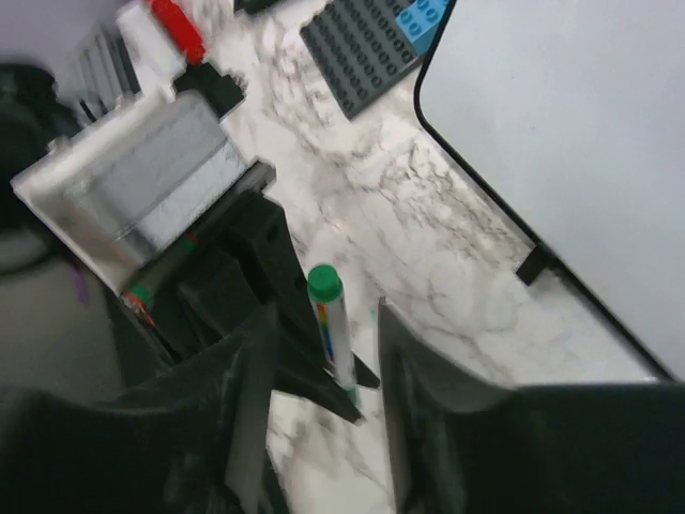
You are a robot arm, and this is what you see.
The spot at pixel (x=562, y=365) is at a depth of 265 mm.
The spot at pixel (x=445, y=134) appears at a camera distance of 293 mm.
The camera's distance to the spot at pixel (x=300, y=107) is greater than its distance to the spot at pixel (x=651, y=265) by 216 mm.
